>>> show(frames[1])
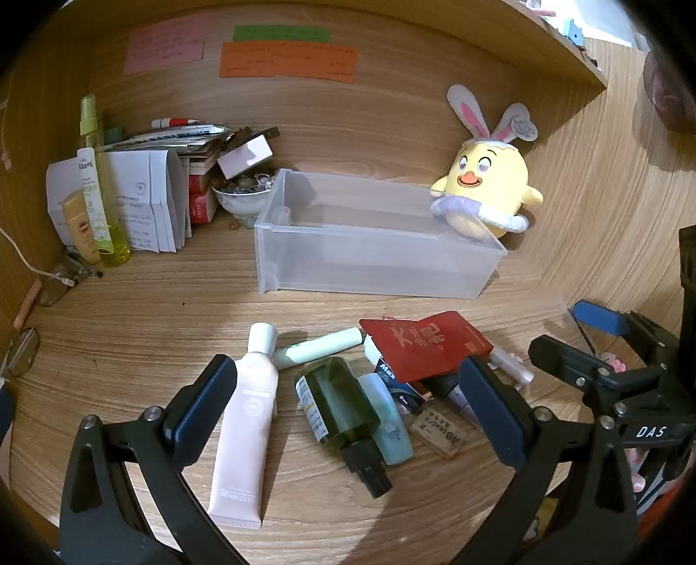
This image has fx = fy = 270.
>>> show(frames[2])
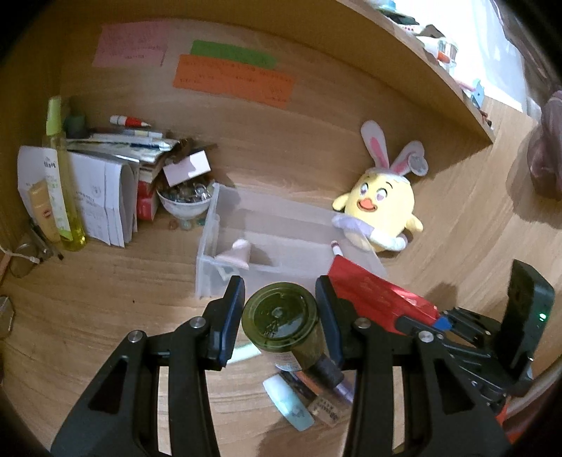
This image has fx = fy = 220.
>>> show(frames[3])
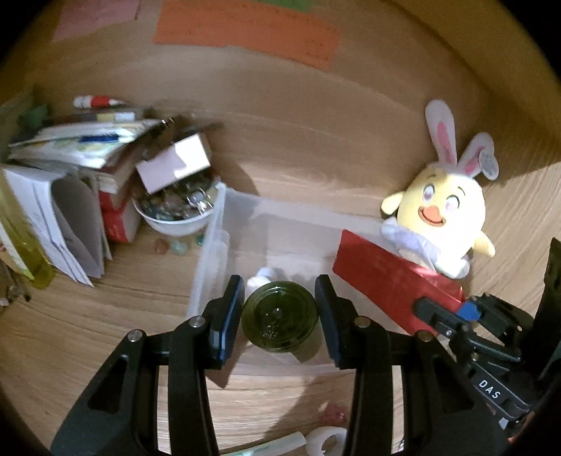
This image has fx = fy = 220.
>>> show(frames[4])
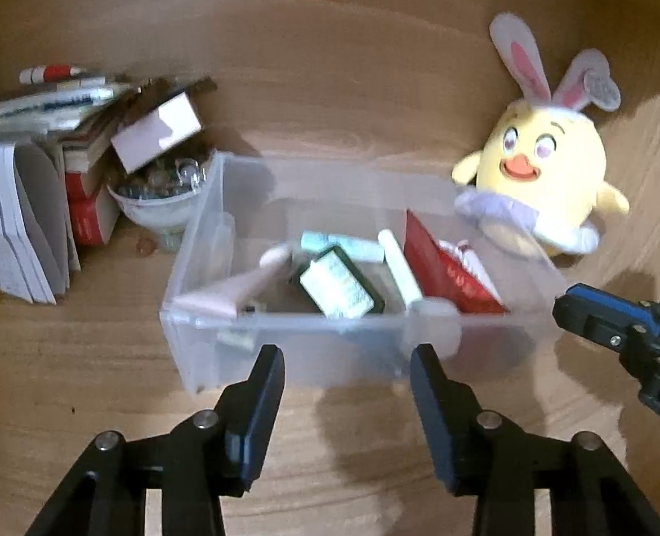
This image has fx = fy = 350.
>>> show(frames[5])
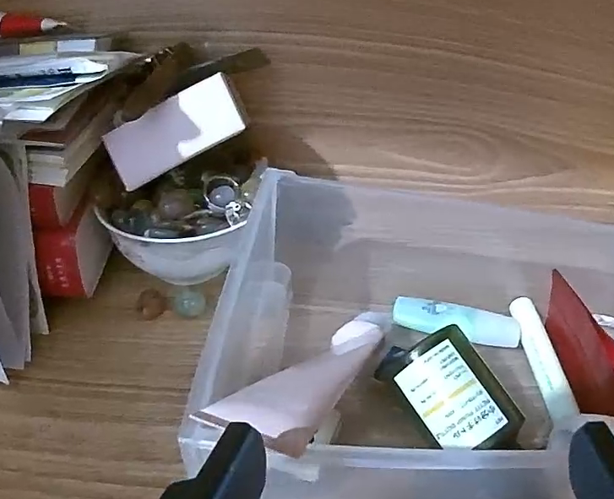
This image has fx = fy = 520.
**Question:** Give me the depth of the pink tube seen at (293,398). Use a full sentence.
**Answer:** The picture puts the pink tube seen at (293,398) at a depth of 6.1 inches.

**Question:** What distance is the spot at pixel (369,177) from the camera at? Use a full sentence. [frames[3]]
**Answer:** The distance from the camera to the spot at pixel (369,177) is 12.9 inches.

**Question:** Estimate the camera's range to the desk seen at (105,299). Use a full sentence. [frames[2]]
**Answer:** The depth of the desk seen at (105,299) is 7.5 inches.

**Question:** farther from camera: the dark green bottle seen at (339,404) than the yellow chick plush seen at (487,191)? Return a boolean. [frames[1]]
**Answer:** false

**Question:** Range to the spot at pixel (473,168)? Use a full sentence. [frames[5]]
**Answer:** The camera depth at the spot at pixel (473,168) is 14.1 inches.

